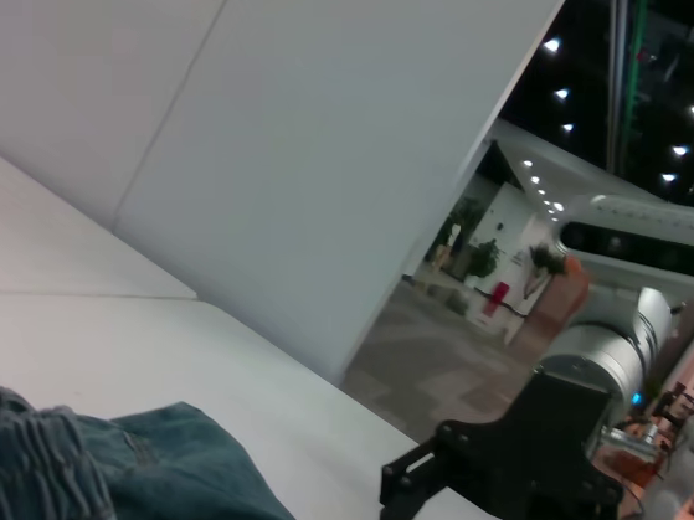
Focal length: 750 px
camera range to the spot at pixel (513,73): 0.859 m
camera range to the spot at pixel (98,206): 1.038 m
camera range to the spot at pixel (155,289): 0.866 m
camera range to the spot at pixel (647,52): 4.279 m
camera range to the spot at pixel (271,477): 0.561 m
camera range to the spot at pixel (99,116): 1.040 m
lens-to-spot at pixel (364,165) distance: 0.913 m
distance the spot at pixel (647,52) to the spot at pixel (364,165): 3.886 m
